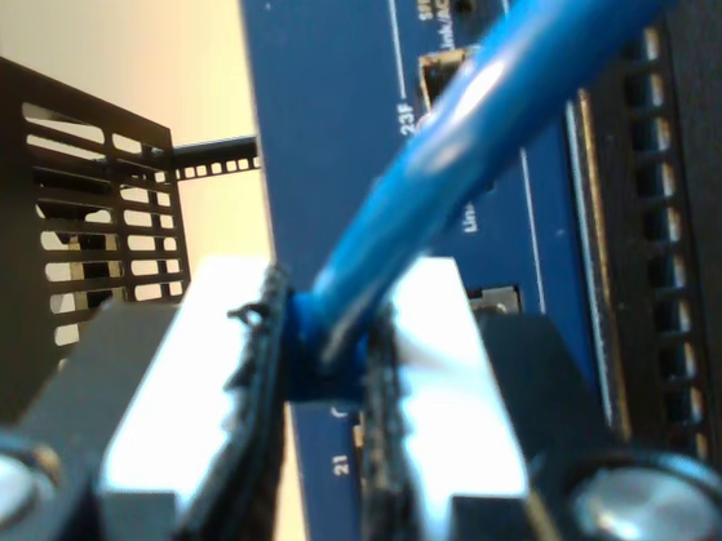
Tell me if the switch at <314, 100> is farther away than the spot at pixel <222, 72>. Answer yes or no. No.
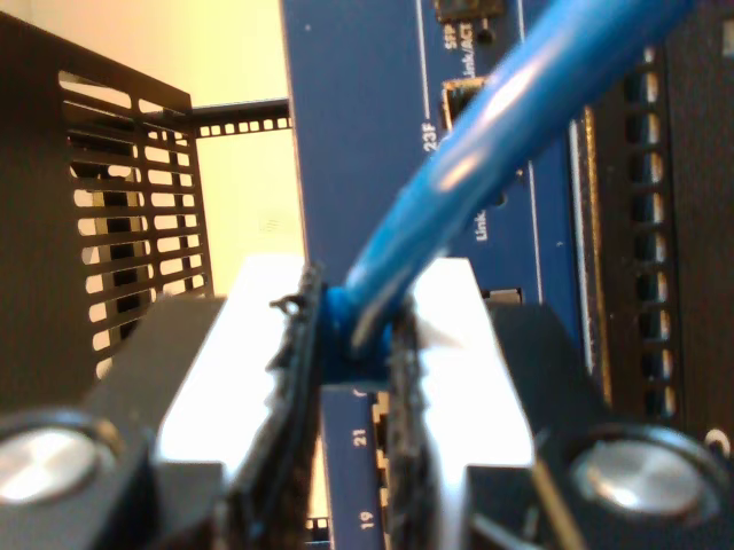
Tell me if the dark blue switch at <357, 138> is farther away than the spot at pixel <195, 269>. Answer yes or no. No.
